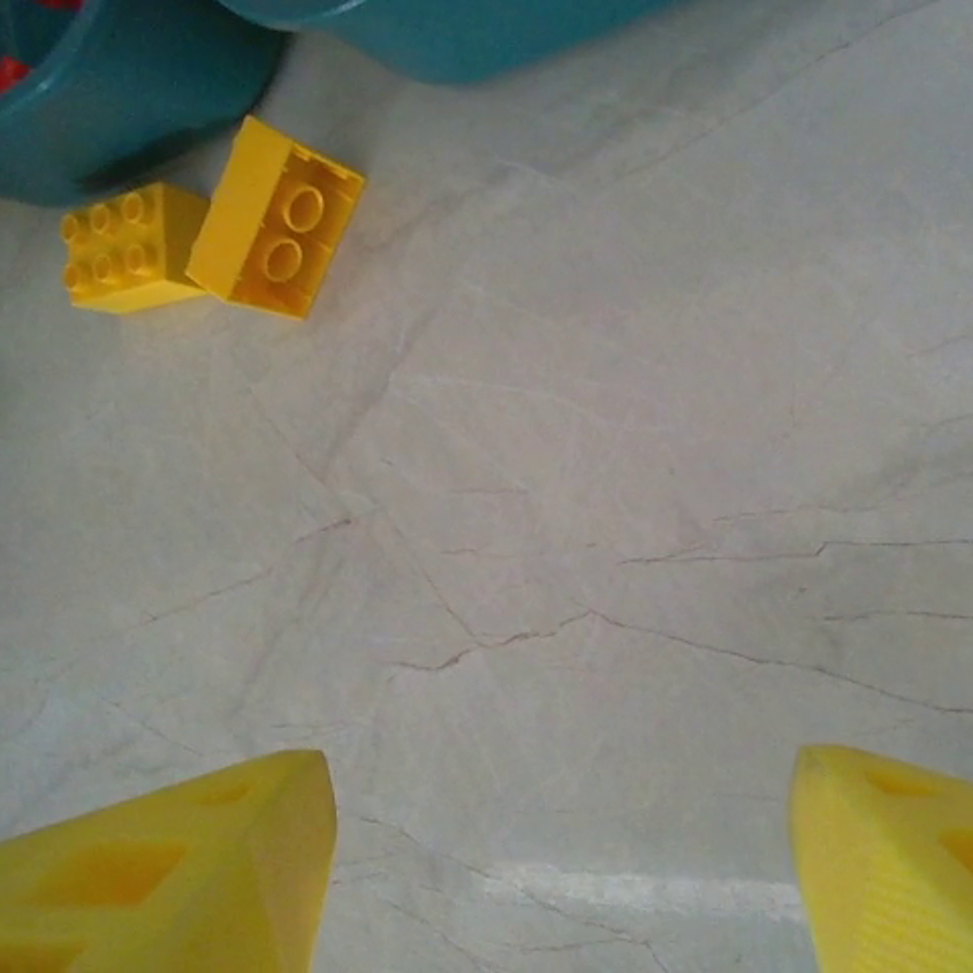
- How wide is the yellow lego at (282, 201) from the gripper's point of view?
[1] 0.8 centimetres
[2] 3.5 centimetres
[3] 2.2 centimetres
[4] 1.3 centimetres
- [2]
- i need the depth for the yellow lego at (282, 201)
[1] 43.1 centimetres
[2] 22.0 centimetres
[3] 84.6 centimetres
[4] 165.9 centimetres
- [2]
